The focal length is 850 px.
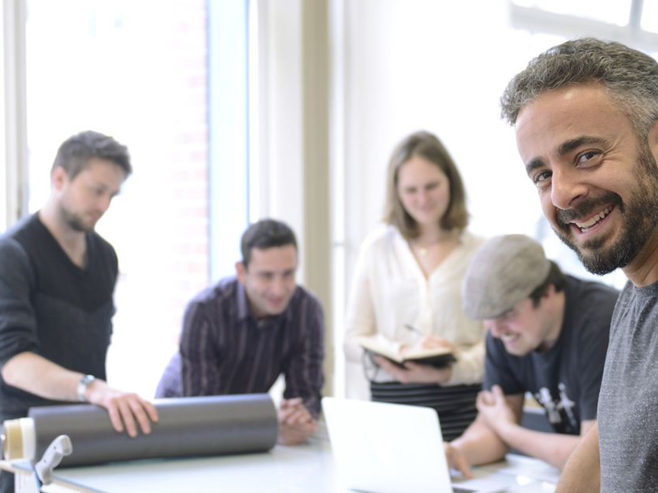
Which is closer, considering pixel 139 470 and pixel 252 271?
pixel 139 470

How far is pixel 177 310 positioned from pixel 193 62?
1.21 metres

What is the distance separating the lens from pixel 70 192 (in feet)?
8.64

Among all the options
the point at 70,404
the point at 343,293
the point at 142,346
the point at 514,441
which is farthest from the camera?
the point at 343,293

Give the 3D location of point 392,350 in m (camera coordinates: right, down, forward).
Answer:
(0.20, 0.33, 2.69)

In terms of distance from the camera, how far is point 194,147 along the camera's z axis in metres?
4.15

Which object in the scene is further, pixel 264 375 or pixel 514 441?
pixel 264 375

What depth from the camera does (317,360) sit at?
2862mm

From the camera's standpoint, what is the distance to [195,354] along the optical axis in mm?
2723

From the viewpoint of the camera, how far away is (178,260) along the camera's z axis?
4.06m

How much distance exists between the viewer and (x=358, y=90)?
173 inches

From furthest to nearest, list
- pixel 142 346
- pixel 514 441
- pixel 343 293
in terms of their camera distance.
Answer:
pixel 343 293
pixel 142 346
pixel 514 441

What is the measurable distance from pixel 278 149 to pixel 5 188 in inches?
59.0

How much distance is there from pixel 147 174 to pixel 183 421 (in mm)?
1798

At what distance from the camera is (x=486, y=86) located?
3.94 m

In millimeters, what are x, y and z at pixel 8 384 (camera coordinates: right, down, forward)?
(-941, 406, 2522)

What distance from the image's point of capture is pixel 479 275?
221 centimetres

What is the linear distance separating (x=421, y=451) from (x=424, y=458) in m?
0.02

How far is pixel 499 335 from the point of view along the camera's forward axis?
222cm

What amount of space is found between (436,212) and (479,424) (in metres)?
0.87

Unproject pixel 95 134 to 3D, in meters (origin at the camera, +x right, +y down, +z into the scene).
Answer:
(-0.74, -0.35, 2.71)

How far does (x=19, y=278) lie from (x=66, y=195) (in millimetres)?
319
